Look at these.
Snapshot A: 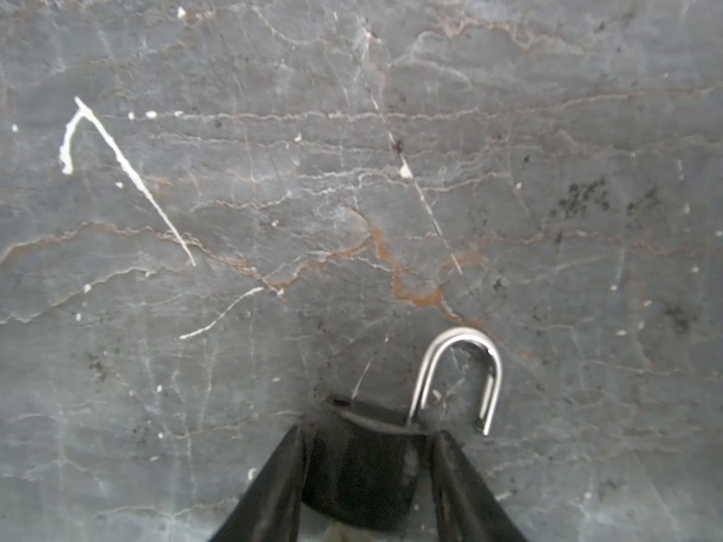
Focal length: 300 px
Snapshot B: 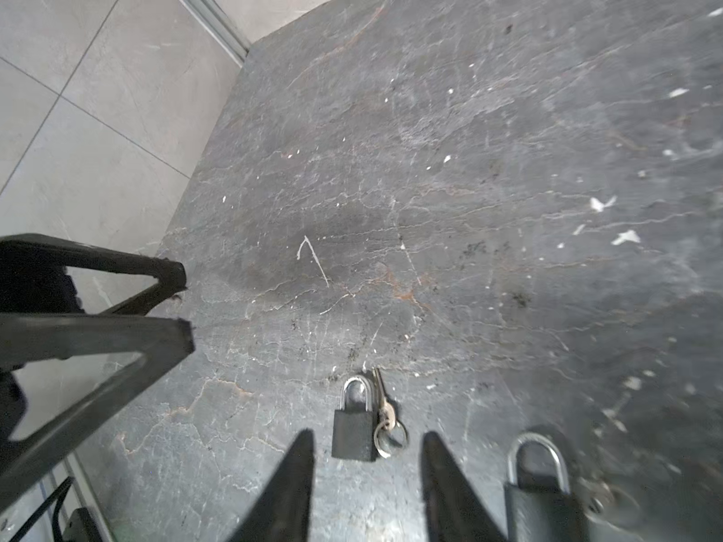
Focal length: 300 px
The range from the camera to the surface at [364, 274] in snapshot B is 10 inches.
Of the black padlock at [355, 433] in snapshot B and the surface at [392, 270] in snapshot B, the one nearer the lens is the black padlock at [355, 433] in snapshot B.
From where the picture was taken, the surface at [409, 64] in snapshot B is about 12 inches away.
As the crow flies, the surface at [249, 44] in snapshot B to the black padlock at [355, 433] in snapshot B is 29 inches.
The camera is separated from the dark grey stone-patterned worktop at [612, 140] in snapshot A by 4 inches.
